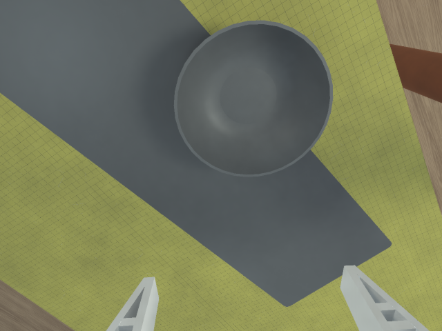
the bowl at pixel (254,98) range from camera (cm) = 32.3
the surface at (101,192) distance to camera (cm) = 37.7
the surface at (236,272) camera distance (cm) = 45.7
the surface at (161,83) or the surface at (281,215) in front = surface at (161,83)
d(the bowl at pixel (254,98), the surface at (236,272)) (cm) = 27.7
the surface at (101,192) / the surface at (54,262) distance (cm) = 15.3
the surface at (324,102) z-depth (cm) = 29.1
